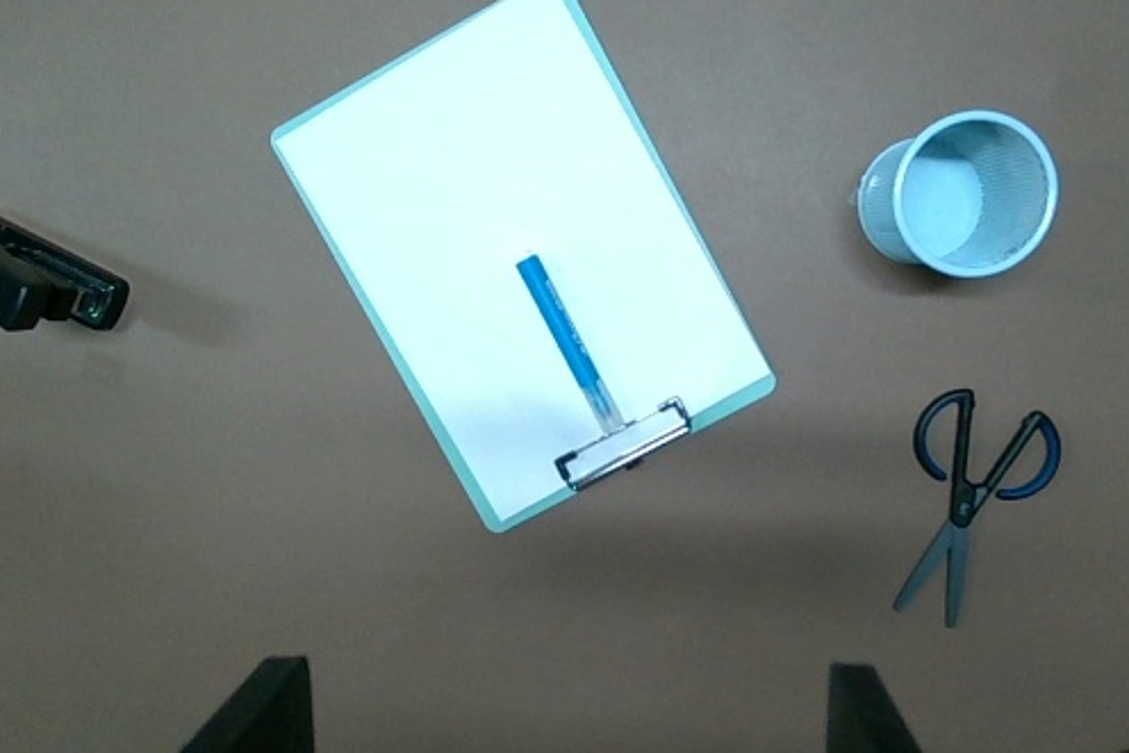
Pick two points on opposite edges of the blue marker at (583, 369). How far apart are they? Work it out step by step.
Physical size ≈ 12.9 cm
Opposite edges: (525, 258), (615, 430)
Size in the image = √((615 - 525)² + (430 - 258)²) = 194 px
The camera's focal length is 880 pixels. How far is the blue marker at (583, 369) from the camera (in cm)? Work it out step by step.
Distance from the camera = focal length × physical size / size in the image = 880 × 12.9 / 194 = 58.5 cm
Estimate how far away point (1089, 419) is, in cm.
58.6
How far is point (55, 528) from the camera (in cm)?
62.0
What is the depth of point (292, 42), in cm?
57.9
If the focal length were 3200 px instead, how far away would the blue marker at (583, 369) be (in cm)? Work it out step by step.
Distance from the camera = focal length × physical size / size in the image = 3200 × 12.9 / 194 = 212.8 cm
